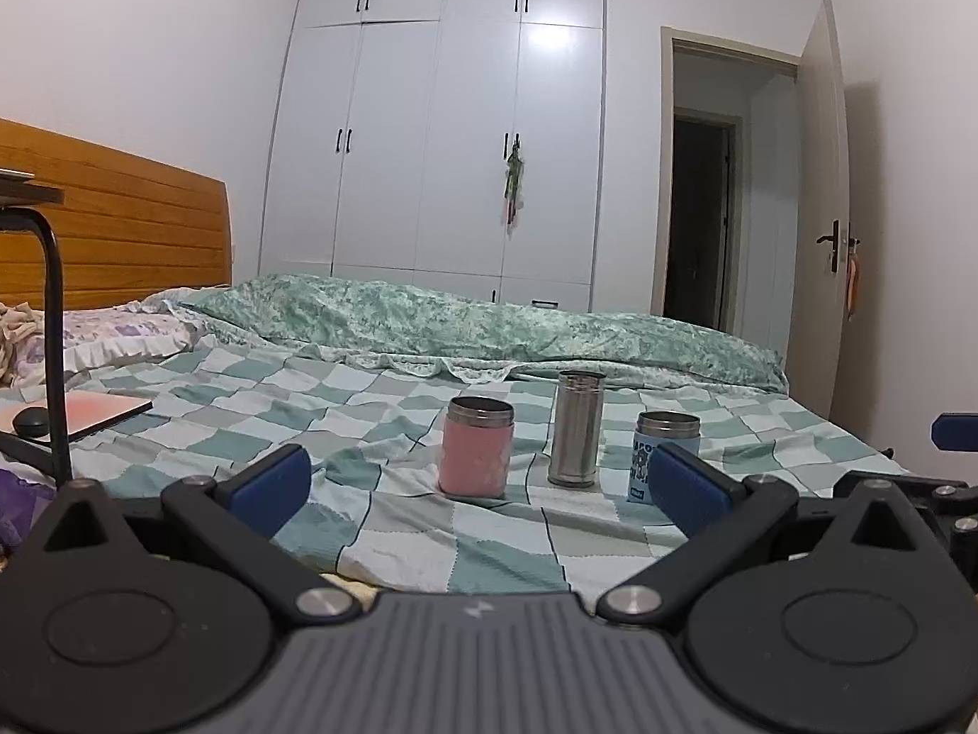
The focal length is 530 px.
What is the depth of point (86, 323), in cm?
95.4
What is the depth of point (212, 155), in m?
2.087
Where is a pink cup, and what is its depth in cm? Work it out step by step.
Position in the image: (477, 425)
Edges: (443, 443), (510, 452)
Apparent size = √((510 - 443)² + (452 - 443)²) = 68 px
Physical size ≈ 7.8 cm
Depth = focal length · physical size / apparent size = 530 · 7.8 / 68 = 60.8 cm
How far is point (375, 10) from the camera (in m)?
2.504
